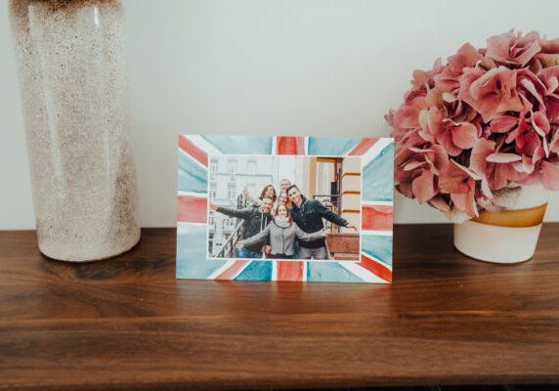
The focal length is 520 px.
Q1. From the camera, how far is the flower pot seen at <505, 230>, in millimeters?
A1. About 380 millimeters from the camera.

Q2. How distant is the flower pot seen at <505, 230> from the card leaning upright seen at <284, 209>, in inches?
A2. That's roughly 6.5 inches.

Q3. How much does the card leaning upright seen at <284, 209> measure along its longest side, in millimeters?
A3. 147 millimeters or so.

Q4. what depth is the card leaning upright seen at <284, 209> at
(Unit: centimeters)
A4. That's 35.6 centimeters.

